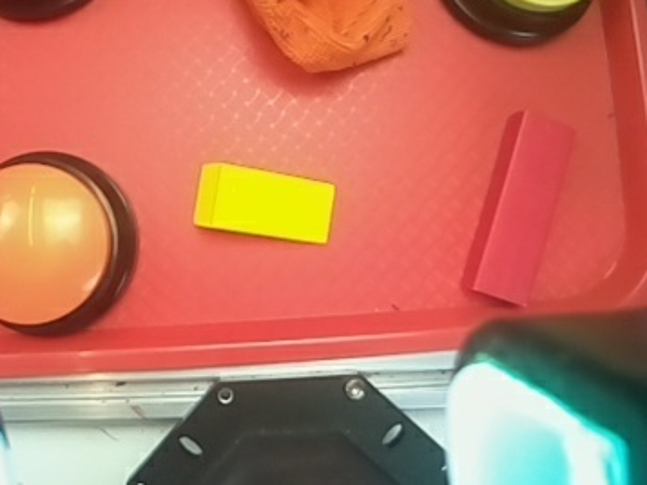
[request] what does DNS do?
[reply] translates domain names into IP addresses
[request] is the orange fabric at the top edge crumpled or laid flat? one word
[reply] Crumpled
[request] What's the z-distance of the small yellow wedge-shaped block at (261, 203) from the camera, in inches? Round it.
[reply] 11
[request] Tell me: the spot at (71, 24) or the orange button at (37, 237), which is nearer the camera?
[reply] orange button at (37, 237)
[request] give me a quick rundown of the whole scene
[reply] Looking down at a red tray holding a yellow block, a red block, some orange fabric and a few round dome-topped items with black rims. Below the tray there's a silver metal rail and a black bracket-like part with screws. Something dark with a bright teal-white face is blurred in the bottom right corner.
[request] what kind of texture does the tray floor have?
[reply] a fine raised crisscross pattern
